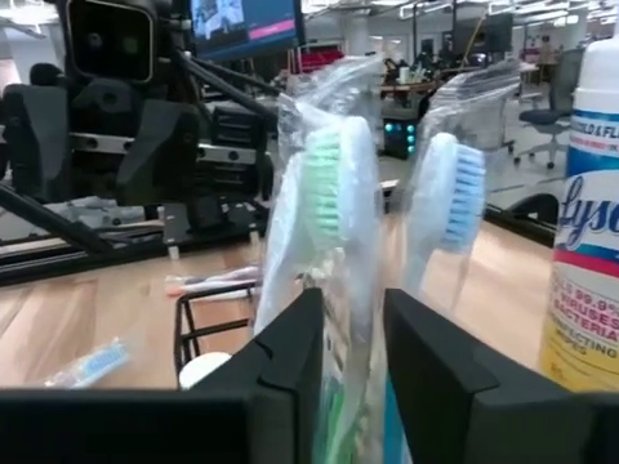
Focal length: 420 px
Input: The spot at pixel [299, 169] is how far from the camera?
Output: 0.112 metres.
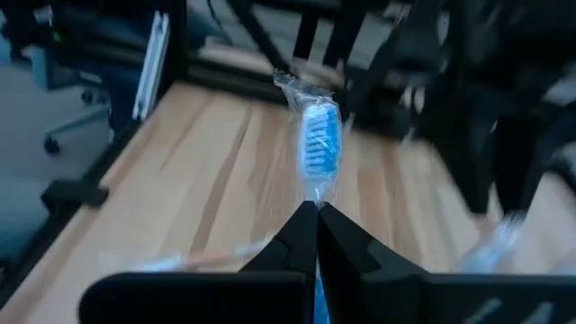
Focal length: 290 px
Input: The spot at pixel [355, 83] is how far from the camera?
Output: 0.556 metres.
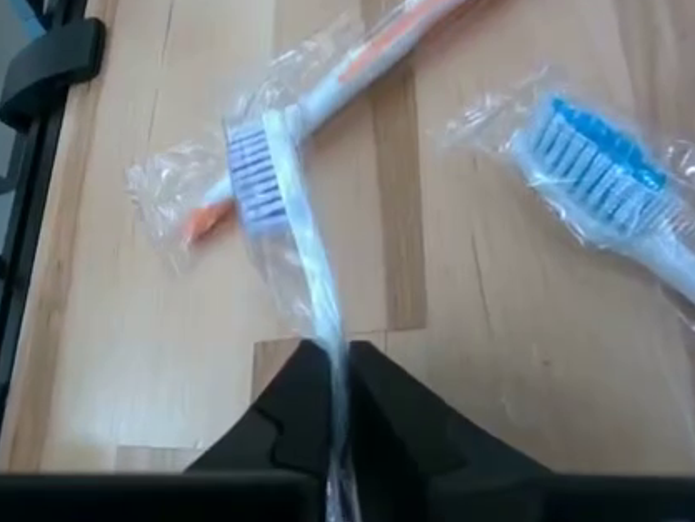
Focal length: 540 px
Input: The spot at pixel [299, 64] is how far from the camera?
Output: 0.157 metres.
